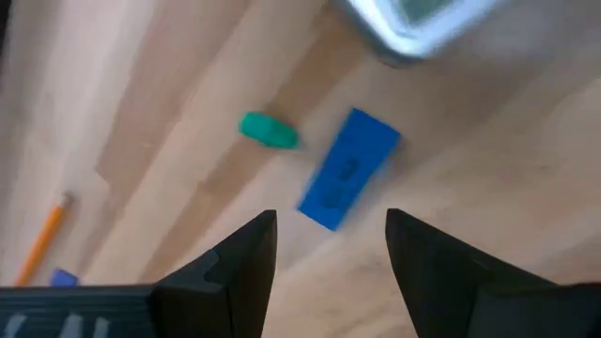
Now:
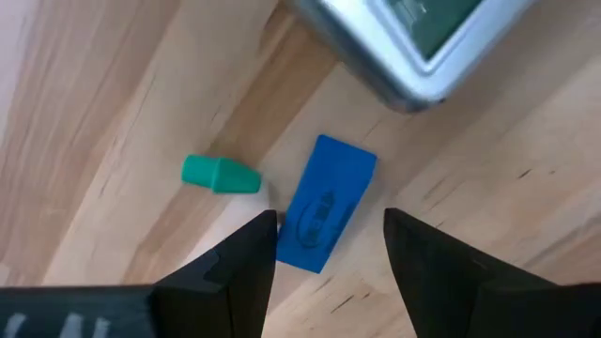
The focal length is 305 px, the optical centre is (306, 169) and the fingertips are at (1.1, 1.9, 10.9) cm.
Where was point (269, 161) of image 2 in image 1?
[308, 124]
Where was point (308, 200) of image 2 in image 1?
[335, 164]
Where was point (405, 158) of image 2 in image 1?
[426, 139]
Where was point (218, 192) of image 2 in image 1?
[265, 145]
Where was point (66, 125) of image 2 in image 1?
[165, 76]
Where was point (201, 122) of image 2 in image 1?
[259, 86]
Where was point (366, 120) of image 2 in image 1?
[393, 100]
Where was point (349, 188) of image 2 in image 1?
[372, 156]
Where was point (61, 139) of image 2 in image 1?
[160, 87]
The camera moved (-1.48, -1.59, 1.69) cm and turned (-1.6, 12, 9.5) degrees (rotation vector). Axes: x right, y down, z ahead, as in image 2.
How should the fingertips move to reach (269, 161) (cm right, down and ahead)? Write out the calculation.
In image 1: (308, 124)
Lens distortion: small
Corrected for the turn = (308, 124) rotated by (1.6, -12, -9.5) degrees = (235, 120)
Shift in y = 120 − 161 = -41 px
Pixels from centre = 120 − 169 = -49 px
Depth = (focal length × move down − pixels from centre × move ahead) / shift = (305 × (-1.59) − (-49) × 1.69) / (-41) = (-484.95 − (-82.81)) / (-41) = -402.14 / (-41) = 9.8 cm
Right of the camera = (x − centre x) × depth / focal length = (269 − 306) × 9.8 / 305 = -1.2 cm
Down from the camera = (y − centre y) × depth / focal length = (161 − 169) × 9.8 / 305 = -0.3 cm
From the fingertips = (right, down, depth) − fingertips = (-1.2, -0.3, 9.8) − (1.1, 1.9, 10.9) = (-2.3, -2.2, -1.1) cm
Is that point where the fingertips would close? no
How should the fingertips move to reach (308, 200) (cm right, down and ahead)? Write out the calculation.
In image 1: (335, 164)
Lens distortion: small
Corrected for the turn = (335, 164) rotated by (1.6, -12, -9.5) degrees = (269, 156)
Shift in y = 156 − 200 = -44 px
Pixels from centre = 156 − 169 = -13 px
Depth = (focal length × move down − pixels from centre × move ahead) / shift = (305 × (-1.59) − (-13) × 1.69) / (-44) = (-484.95 − (-21.97)) / (-44) = -462.98 / (-44) = 10.5 cm
Right of the camera = (x − centre x) × depth / focal length = (308 − 306) × 10.5 / 305 = 0.1 cm
Down from the camera = (y − centre y) × depth / focal length = (200 − 169) × 10.5 / 305 = 1.1 cm
From the fingertips = (right, down, depth) − fingertips = (0.1, 1.1, 10.5) − (1.1, 1.9, 10.9) = (-1.0, -0.8, -0.4) cm
Is that point where the fingertips would close? yes
